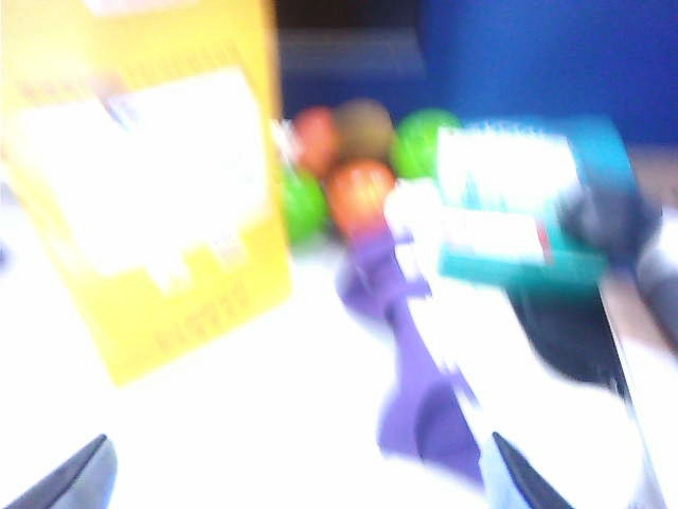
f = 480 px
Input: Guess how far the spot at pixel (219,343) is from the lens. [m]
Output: 0.381 m.
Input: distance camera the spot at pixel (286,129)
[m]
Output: 0.635 m.
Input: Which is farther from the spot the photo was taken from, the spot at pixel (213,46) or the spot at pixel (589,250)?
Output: The spot at pixel (589,250).
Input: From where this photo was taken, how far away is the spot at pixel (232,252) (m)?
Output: 0.346 m.
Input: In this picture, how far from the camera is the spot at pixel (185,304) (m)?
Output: 0.342 m.
